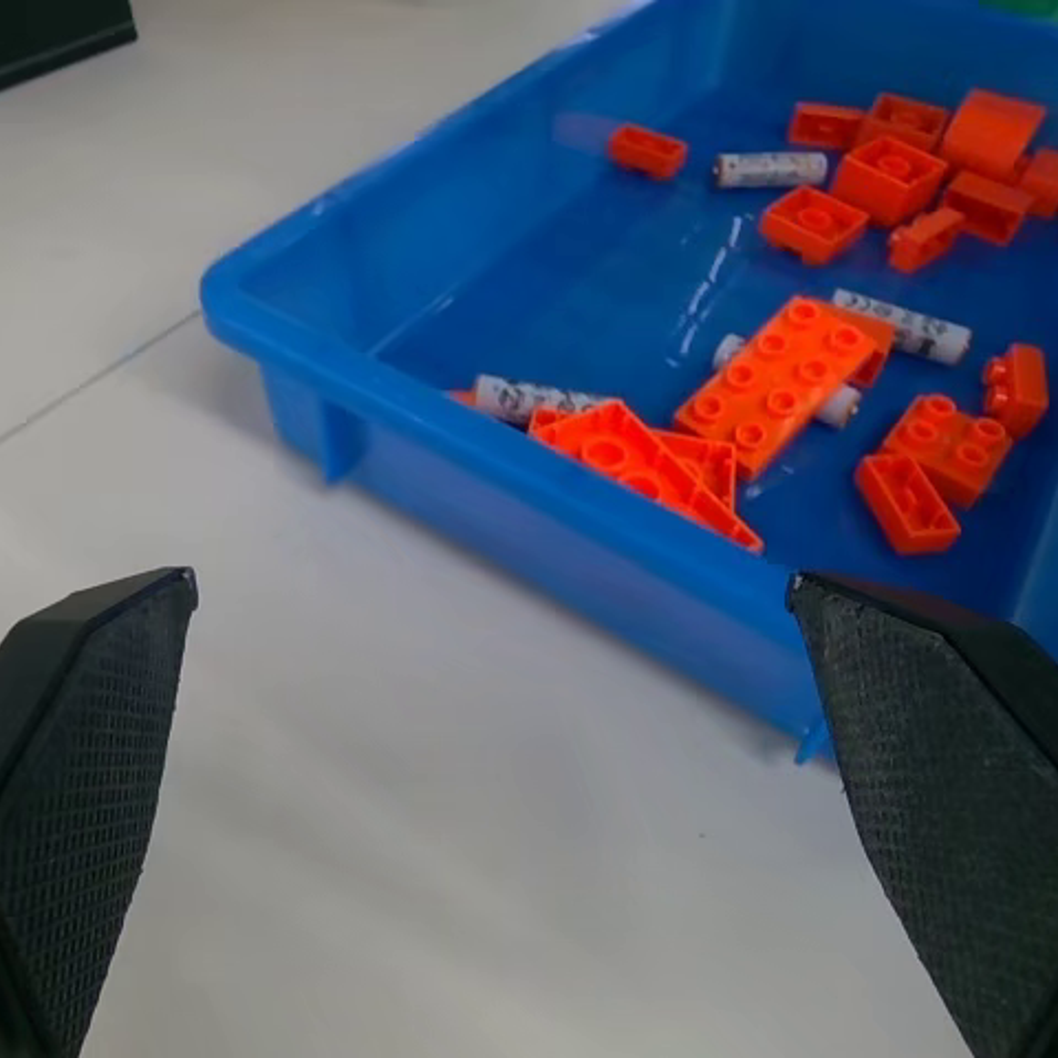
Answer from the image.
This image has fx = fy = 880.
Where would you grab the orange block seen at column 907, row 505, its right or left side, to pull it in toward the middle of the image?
left
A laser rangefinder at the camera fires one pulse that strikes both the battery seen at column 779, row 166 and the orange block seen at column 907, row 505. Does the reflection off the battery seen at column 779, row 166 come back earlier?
no
